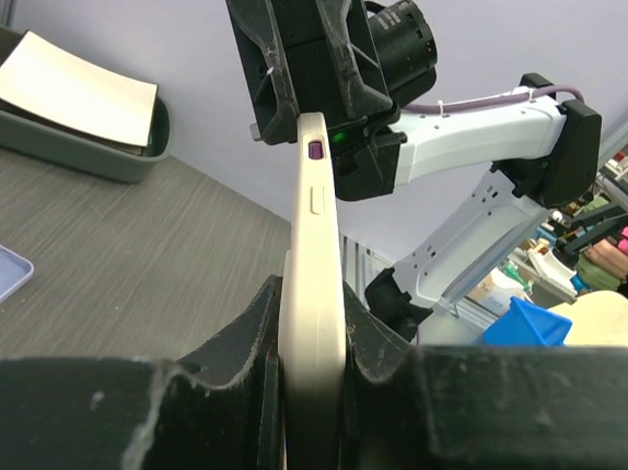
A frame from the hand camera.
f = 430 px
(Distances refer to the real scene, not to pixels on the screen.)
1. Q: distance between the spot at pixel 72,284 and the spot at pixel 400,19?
43.4 cm
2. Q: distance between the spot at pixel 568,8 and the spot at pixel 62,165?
80.8 cm
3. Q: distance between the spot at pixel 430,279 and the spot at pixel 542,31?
47.0 cm
